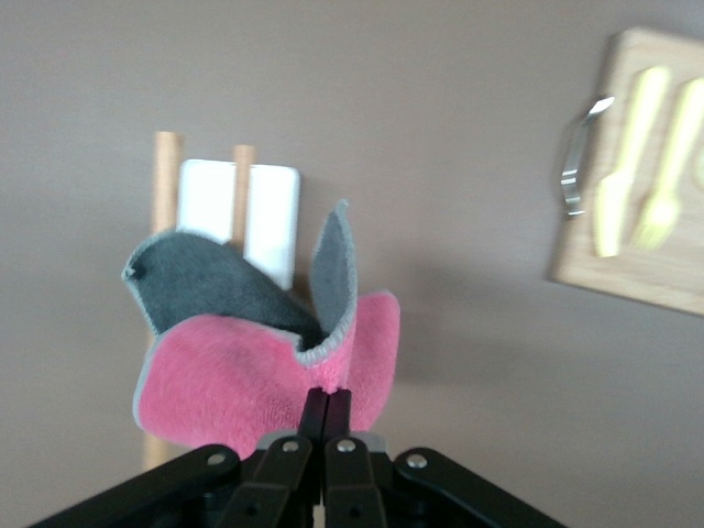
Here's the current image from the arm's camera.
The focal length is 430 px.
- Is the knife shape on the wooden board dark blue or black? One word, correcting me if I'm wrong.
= Yellow
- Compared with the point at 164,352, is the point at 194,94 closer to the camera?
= No.
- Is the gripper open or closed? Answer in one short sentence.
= The gripper is closed, with its fingertips together.
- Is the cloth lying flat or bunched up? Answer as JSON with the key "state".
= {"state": "bunched up"}
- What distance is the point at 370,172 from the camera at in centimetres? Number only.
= 40.5
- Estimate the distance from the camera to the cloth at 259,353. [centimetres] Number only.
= 18.4
